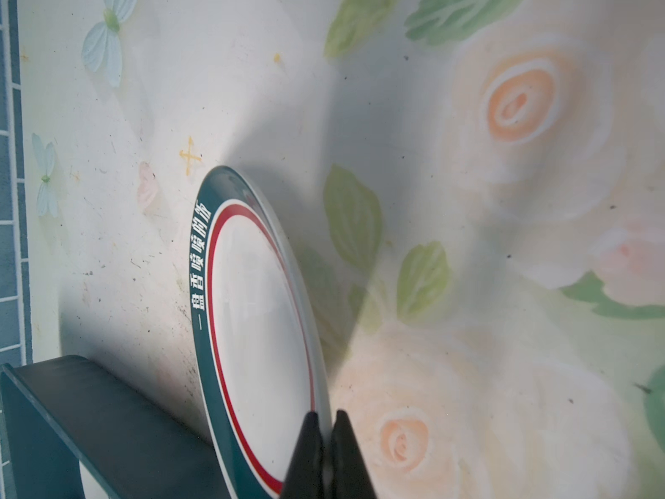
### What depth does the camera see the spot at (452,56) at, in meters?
about 0.122 m

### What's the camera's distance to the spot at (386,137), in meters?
about 0.138 m

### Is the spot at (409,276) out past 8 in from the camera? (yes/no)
no

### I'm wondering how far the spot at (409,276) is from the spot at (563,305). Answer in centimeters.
about 5.7 cm

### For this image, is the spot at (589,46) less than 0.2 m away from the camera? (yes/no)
yes

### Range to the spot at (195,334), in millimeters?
about 208 mm

